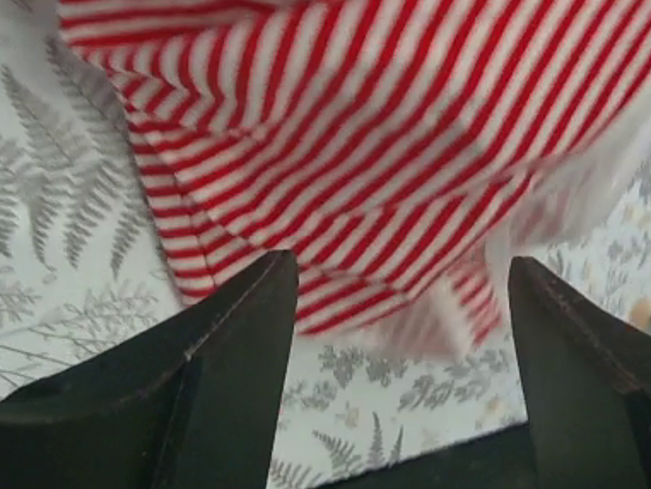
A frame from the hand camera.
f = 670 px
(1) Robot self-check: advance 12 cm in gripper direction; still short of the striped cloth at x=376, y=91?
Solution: no
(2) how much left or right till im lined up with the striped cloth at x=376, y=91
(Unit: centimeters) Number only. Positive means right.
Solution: -0.8
